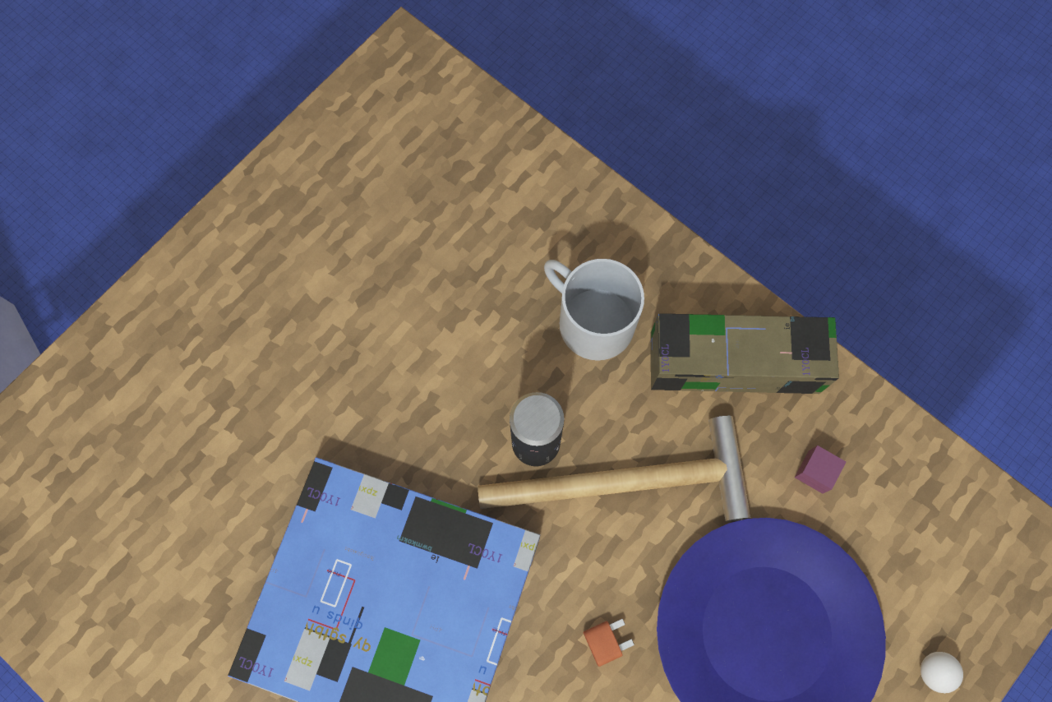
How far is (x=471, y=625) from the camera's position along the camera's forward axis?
3.202ft

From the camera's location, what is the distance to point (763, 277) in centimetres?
200.3

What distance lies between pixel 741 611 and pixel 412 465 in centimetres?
38.1

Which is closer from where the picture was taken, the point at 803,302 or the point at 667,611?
the point at 667,611

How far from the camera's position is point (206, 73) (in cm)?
213.6

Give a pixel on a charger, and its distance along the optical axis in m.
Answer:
(606, 642), 0.994 m

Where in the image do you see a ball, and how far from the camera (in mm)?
(942, 672), 967 mm

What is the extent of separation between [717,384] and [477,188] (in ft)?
1.193

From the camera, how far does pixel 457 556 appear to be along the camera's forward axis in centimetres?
99.4

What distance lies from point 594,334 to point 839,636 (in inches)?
15.82

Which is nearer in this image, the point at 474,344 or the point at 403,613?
the point at 403,613

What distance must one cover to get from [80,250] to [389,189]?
1.158 metres

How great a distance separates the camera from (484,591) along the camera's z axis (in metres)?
0.985

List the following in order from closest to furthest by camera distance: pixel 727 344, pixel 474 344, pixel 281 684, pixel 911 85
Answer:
pixel 281 684
pixel 727 344
pixel 474 344
pixel 911 85

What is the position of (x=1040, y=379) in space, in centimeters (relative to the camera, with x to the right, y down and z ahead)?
(102.5, 5.7, 194.2)

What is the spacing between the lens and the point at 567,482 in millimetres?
1033

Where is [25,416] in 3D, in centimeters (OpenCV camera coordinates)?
(-55.6, 7.2, 108.0)

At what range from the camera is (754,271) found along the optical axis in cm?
200.6

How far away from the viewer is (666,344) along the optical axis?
1.024 metres
